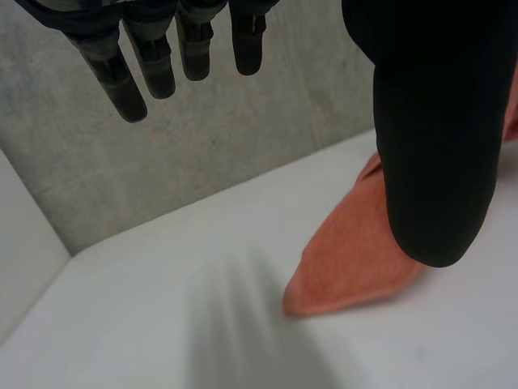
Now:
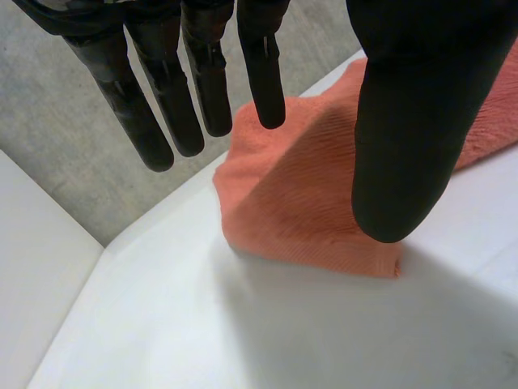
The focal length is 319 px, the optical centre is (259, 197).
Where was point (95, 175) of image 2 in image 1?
[81, 188]
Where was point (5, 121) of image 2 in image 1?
[11, 122]
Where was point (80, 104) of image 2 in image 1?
[85, 124]
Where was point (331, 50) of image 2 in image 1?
[325, 132]
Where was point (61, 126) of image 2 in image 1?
[63, 139]
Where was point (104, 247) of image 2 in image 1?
[71, 256]
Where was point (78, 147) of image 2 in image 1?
[73, 161]
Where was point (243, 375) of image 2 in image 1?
out of view
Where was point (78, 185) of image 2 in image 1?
[63, 193]
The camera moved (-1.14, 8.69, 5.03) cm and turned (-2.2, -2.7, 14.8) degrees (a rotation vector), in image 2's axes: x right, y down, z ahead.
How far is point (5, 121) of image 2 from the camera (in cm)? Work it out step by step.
In image 1: (11, 122)
Lens distortion: small
Without the rotation = (11, 122) rotated by (2.2, 2.7, -14.8) degrees = (21, 174)
Parallax in y = 174 - 121 = 53 px
Pixels from centre = 174 - 197 = -23 px
Depth = (focal length × move down - pixels from centre × move ahead) / parallax = (319 × 8.69 - (-23) × 5.03) / 53 = (2772.11 - (-115.69)) / 53 = 2887.8 / 53 = 54.5 cm
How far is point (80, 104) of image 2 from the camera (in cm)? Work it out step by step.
In image 1: (85, 124)
Lens distortion: small
Without the rotation = (85, 124) rotated by (2.2, 2.7, -14.8) degrees = (89, 157)
Parallax in y = 157 - 104 = 53 px
Pixels from centre = 157 - 197 = -40 px
Depth = (focal length × move down - pixels from centre × move ahead) / parallax = (319 × 8.69 - (-40) × 5.03) / 53 = (2772.11 - (-201.2)) / 53 = 2973.31 / 53 = 56.1 cm
